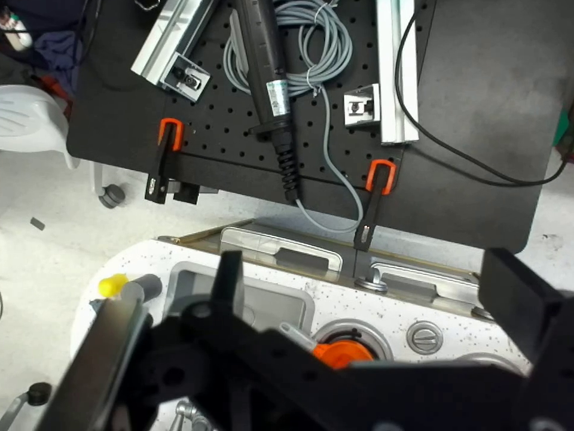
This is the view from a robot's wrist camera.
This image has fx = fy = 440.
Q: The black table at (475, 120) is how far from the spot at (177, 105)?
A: 35.8 cm.
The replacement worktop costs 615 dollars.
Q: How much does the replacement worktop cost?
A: 615 dollars
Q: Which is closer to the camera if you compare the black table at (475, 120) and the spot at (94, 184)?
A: The black table at (475, 120).
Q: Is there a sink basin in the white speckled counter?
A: Yes, there is a grey basin set into the counter.
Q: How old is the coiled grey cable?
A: The photo can't show how old the cable is.
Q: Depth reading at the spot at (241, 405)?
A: 9.7 cm.
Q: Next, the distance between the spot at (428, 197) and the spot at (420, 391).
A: 43.6 cm.
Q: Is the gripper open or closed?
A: It looks open.
